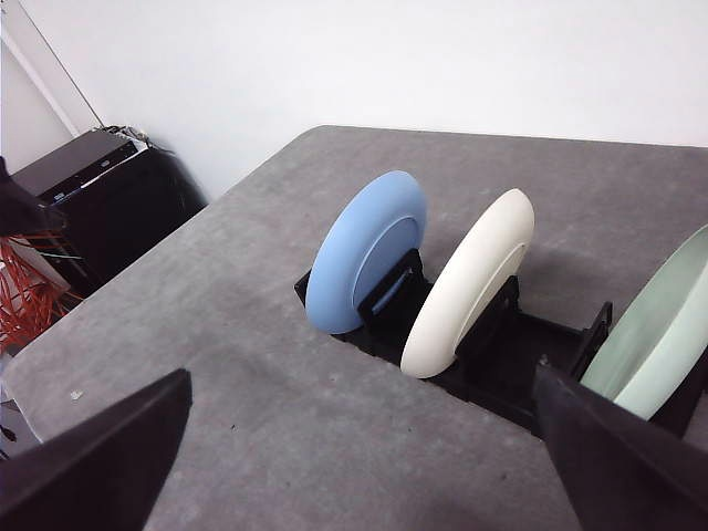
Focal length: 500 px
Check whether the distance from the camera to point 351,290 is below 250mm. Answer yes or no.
No.
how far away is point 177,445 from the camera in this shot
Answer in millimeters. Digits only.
112
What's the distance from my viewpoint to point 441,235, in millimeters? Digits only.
706
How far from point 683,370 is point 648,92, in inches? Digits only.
20.1
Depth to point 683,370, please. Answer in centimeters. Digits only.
29.3
